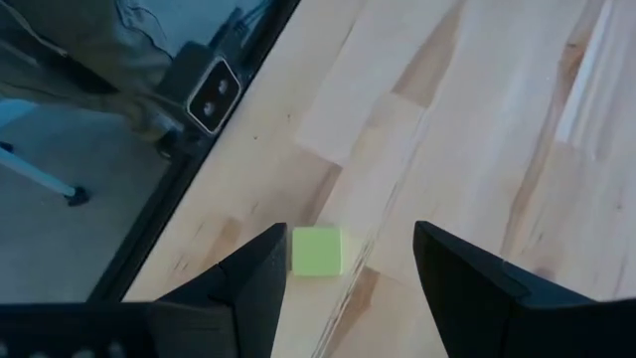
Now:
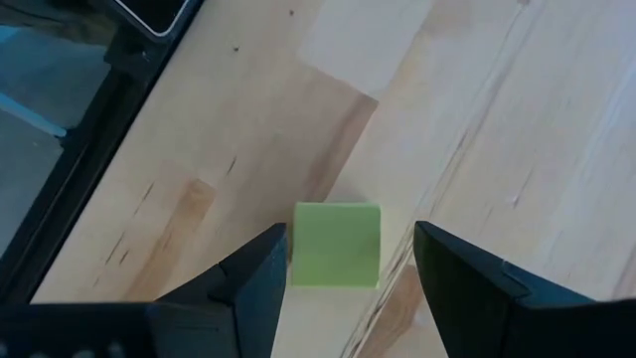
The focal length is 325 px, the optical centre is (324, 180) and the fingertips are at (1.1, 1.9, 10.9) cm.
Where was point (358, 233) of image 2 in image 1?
[330, 242]
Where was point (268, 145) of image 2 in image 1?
[275, 196]
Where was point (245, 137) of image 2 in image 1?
[261, 191]
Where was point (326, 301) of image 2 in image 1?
[314, 292]
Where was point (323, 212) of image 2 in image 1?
[310, 231]
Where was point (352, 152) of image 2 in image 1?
[328, 199]
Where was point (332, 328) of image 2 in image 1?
[319, 309]
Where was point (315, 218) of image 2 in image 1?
[306, 235]
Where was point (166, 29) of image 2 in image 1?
[215, 128]
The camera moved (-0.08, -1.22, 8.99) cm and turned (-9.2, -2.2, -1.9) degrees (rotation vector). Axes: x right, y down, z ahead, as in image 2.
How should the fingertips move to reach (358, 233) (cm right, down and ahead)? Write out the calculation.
In image 1: (330, 242)
Lens distortion: small
Without the rotation = (330, 242) rotated by (9.2, 2.2, 1.9) degrees = (341, 189)
Parallax in y = 189 - 233 = -44 px
Pixels from centre = 189 - 180 = 9 px
Depth = (focal length * move down - pixels from centre * move ahead) / parallax = (325 * (-1.22) - 9 * 8.99) / (-44) = (-396.5 - 80.91) / (-44) = -477.41 / (-44) = 10.9 cm
Right of the camera = (x - centre x) * depth / focal length = (358 - 324) * 10.9 / 325 = 1.1 cm
Down from the camera = (y - centre y) * depth / focal length = (233 - 180) * 10.9 / 325 = 1.8 cm
From the fingertips = (right, down, depth) - fingertips = (1.1, 1.8, 10.9) - (1.1, 1.9, 10.9) = (0.0, -0.1, 0.0) cm
Between the fingers? yes
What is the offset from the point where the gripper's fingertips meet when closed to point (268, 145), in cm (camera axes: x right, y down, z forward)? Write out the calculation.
In image 1: (275, 196)
Lens distortion: small
Without the rotation = (275, 196) rotated by (9.2, 2.2, 1.9) degrees = (288, 142)
Parallax in x = 288 - 268 = 20 px
Pixels from centre = 288 - 324 = -36 px
Depth = (focal length * move right - pixels from centre * move ahead) / parallax = (325 * (-0.08) - (-36) * 8.99) / 20 = (-26 - (-323.64)) / 20 = 297.64 / 20 = 14.9 cm
Right of the camera = (x - centre x) * depth / focal length = (268 - 324) * 14.9 / 325 = -2.6 cm
Down from the camera = (y - centre y) * depth / focal length = (145 - 180) * 14.9 / 325 = -1.6 cm
From the fingertips = (right, down, depth) - fingertips = (-2.6, -1.6, 14.9) - (1.1, 1.9, 10.9) = (-3.7, -3.5, 4.0) cm
Between the fingers? no
